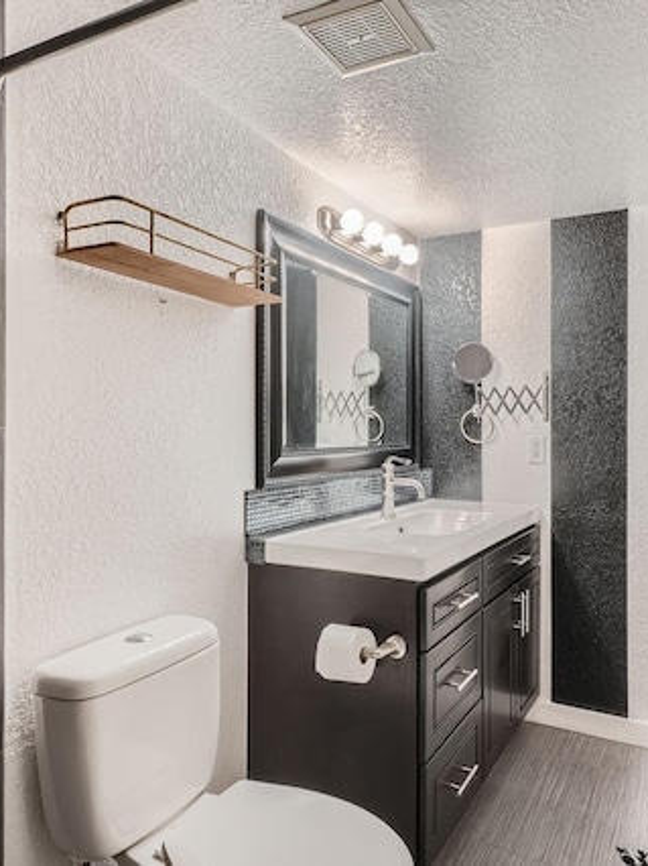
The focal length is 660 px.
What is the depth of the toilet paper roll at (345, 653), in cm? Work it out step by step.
Opposite edges: (314, 662), (375, 663)
Real size ≈ 15.6 cm
Size in the image = √((375 - 314)² + (663 - 662)²) = 61 px
Distance = focal length × real size / size in the image = 660 × 15.6 / 61 = 168.8 cm
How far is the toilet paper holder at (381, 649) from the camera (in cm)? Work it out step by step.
Opposite edges: (364, 661), (406, 642)
Real size ≈ 12.1 cm
Size in the image = √((406 - 364)² + (661 - 642)²) = 46 px
Distance = focal length × real size / size in the image = 660 × 12.1 / 46 = 173.6 cm
